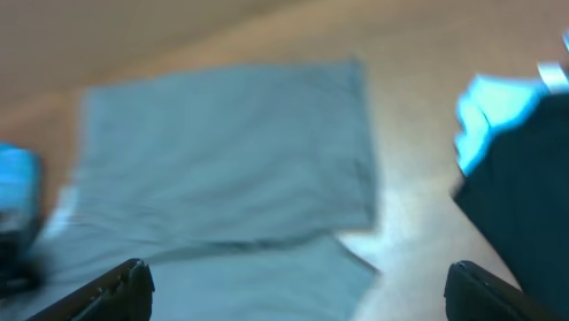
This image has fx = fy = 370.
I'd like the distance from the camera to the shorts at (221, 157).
614 millimeters
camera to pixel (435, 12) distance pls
591 millimeters
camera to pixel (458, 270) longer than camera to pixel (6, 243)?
No
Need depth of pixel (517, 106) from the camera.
500 millimeters
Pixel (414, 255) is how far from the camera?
489 millimeters
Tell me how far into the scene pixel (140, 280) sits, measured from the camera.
92 millimeters
